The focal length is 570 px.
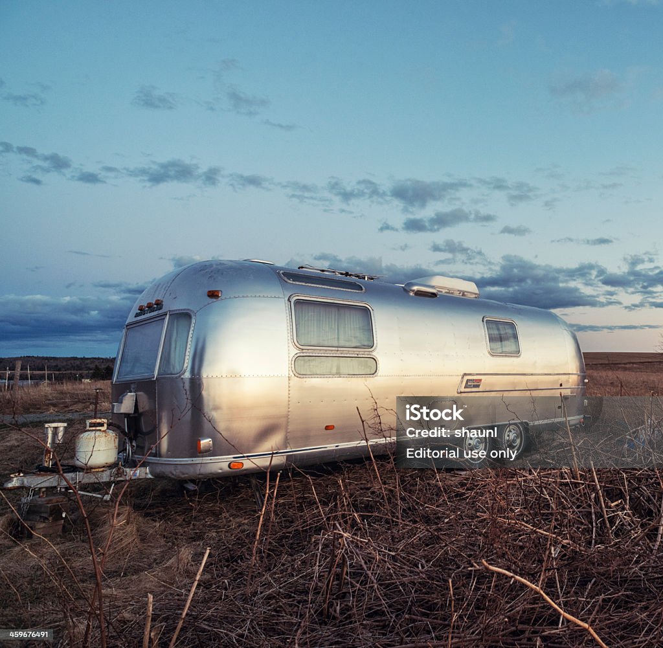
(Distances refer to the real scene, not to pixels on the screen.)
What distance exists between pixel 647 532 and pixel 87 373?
3457 cm

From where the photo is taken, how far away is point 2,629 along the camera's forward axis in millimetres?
4023

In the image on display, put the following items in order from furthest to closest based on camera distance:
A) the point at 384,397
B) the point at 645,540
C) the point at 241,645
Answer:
the point at 384,397
the point at 645,540
the point at 241,645

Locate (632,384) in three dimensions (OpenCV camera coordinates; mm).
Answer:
(13323, 2667, 25062)

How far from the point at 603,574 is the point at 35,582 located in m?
4.70

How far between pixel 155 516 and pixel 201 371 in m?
2.11

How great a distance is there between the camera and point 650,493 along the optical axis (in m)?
4.63

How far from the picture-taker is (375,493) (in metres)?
5.50

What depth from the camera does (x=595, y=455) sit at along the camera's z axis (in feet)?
17.0

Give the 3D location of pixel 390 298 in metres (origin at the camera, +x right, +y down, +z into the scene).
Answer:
(0.89, -0.39, 8.62)

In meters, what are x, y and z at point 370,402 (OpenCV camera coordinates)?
(0.55, 1.10, 7.95)

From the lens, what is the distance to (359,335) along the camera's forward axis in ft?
26.1

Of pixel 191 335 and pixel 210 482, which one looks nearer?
pixel 191 335

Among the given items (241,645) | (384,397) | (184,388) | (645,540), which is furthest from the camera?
(384,397)

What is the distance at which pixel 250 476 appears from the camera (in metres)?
7.14

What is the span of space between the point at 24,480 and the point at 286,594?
4287mm

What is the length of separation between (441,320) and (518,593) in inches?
245

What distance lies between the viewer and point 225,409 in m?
6.58

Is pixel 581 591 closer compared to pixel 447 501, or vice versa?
pixel 581 591

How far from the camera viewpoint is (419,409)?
28.2 feet

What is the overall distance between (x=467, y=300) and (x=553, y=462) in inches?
209

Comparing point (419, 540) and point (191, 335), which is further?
point (191, 335)

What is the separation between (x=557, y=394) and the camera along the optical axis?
37.7ft
